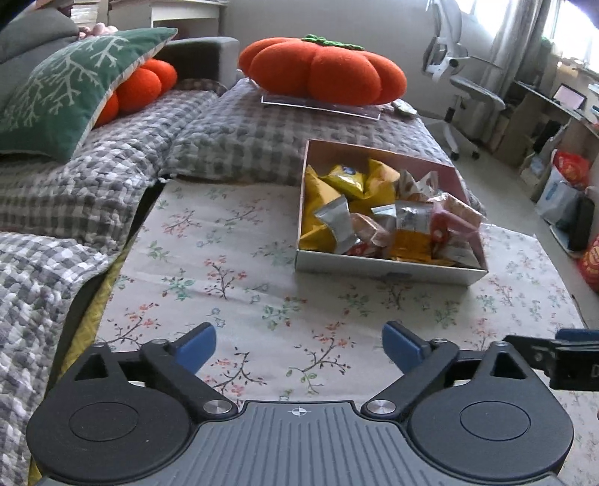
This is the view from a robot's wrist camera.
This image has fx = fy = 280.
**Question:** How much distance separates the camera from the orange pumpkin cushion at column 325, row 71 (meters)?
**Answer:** 0.412

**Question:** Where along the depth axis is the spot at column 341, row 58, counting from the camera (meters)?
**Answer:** 0.408

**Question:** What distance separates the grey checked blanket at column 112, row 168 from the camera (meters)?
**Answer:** 0.317

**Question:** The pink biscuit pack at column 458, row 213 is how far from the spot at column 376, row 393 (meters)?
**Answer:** 0.236

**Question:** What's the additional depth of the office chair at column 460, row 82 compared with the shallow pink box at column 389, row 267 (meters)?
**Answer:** 0.857

